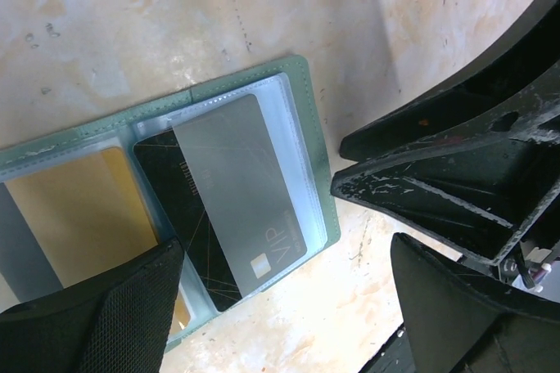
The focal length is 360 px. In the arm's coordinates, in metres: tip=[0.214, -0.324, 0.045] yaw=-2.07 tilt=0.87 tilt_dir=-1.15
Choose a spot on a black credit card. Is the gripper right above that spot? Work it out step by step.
Black credit card: at (228, 183)
Where the gripper would land: (255, 226)
Offset right in the picture: about -0.013 m
Offset up in the picture: about 0.022 m
Picture right, in the arm's axes = (cos(yaw), sin(yaw)) = (cos(-2.07), sin(-2.07)) = (-0.479, -0.878)
Picture up, in the arm's axes = (-sin(yaw), cos(yaw)) = (0.878, -0.479)
Move = offset right * picture right + offset up * picture up = -0.013 * (-0.479, -0.878) + 0.022 * (0.878, -0.479) = (0.026, 0.001) m
Target = tip + move = (0.214, -0.324) + (0.026, 0.001) = (0.240, -0.323) m
Length of the move = sqrt(0.026^2 + 0.001^2) = 0.026 m
Lined up (within 0.02 m)? 0.026 >= 0.02, so no
